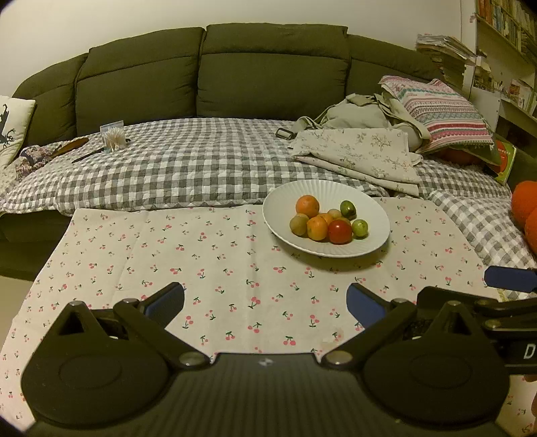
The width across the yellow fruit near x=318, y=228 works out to 3.2 cm.
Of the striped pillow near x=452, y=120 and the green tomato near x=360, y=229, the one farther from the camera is the striped pillow.
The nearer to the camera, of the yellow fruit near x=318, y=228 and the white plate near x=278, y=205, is the yellow fruit.
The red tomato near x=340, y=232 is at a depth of 36.3 cm.
